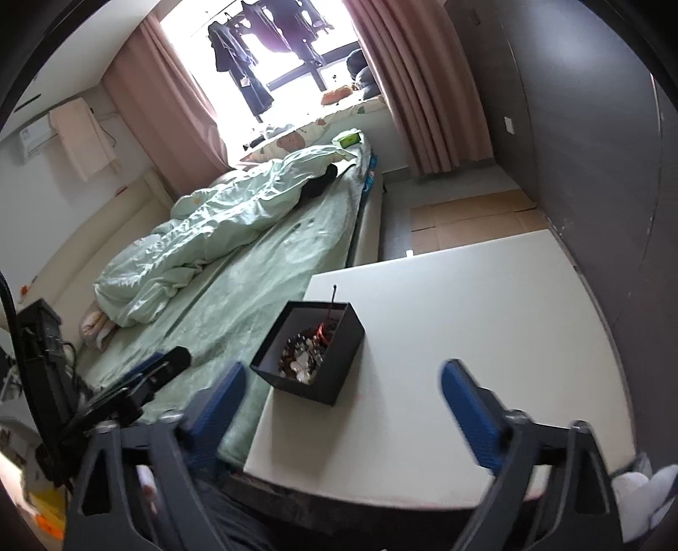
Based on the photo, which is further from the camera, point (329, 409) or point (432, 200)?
point (432, 200)

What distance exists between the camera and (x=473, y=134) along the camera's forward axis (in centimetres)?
127.7

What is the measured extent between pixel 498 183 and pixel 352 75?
51.99 inches

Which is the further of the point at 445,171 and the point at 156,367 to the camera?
the point at 445,171

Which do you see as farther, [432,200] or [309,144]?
[309,144]

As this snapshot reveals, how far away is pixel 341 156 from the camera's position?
86.7 centimetres

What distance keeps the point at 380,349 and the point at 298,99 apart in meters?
2.771

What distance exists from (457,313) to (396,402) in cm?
13.3

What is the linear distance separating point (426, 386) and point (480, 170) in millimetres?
1683

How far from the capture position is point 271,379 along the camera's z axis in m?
0.305

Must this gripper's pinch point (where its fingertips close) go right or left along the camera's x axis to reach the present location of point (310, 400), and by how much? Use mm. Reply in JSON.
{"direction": "left", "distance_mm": 40}

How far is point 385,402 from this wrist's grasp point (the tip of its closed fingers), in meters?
0.167

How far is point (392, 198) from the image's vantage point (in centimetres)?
160.0

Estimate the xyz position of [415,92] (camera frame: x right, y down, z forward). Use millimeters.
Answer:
(426, -1162, 1154)

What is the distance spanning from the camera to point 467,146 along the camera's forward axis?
1.347m

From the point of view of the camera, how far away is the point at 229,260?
761 millimetres

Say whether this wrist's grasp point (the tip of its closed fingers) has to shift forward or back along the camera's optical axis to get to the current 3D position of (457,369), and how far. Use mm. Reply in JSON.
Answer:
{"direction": "back", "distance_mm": 34}

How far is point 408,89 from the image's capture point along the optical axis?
1.139m

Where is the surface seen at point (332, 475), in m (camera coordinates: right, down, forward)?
(-0.010, 0.189, 0.221)

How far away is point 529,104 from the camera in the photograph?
0.628 meters

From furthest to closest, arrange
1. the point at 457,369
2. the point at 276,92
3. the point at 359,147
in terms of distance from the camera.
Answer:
the point at 276,92, the point at 359,147, the point at 457,369

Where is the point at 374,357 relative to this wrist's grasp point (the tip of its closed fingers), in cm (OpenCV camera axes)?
(3.8, 4.5, 18.6)

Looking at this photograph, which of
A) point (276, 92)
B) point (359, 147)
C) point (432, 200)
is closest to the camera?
point (359, 147)

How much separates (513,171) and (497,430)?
5.239 feet

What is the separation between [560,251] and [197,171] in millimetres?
2356

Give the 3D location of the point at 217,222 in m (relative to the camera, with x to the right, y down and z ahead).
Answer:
(-0.430, -0.237, 0.803)

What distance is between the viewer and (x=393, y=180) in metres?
1.734
